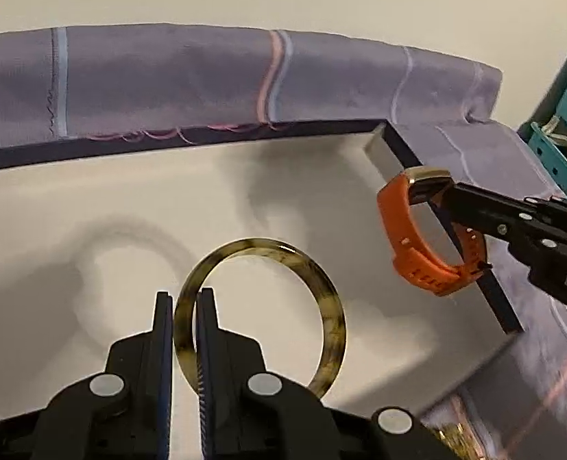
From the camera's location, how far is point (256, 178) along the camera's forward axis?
26.2 cm

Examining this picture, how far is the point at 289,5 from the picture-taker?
30.8cm

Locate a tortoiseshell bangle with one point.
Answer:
(323, 296)

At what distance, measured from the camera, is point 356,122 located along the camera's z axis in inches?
11.78

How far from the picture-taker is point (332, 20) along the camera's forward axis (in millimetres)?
343

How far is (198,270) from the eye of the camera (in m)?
0.142

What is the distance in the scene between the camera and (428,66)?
1.420 feet

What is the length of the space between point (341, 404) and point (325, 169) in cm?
16.1

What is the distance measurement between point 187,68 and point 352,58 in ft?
0.536

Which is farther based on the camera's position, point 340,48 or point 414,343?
point 340,48

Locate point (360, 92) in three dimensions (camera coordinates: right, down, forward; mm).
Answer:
(80, -132, 395)

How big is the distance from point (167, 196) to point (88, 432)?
0.180 m

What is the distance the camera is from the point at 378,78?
0.397 meters

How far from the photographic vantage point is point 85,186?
0.208 meters

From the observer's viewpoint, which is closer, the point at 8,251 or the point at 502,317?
the point at 8,251

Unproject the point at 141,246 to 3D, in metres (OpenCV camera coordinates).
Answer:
(-0.072, 0.009, 0.205)

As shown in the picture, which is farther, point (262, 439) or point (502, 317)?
point (502, 317)

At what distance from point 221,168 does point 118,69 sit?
100mm
